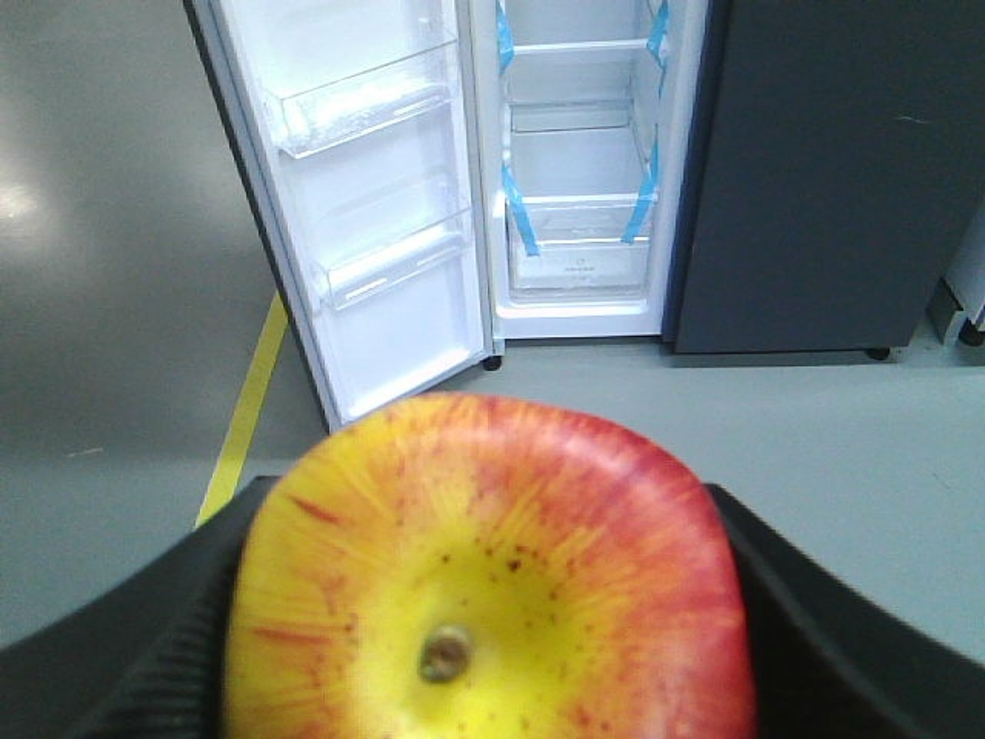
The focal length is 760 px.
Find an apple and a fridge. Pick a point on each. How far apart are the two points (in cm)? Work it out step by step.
Apple: pixel (477, 565), depth ~ 9.0 cm
Fridge: pixel (464, 165), depth ~ 125.0 cm
Gap across the image ~ 32.6 cm
Depth gap = 125.0 - 9.0 = 116.0 cm
Straight-line distance = sqrt(gap across the image**2 + depth gap**2) = sqrt(32.6**2 + 116.0**2) = 120.5 cm
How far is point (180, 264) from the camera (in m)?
1.998
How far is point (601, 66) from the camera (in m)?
1.703
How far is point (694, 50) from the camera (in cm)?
122.4
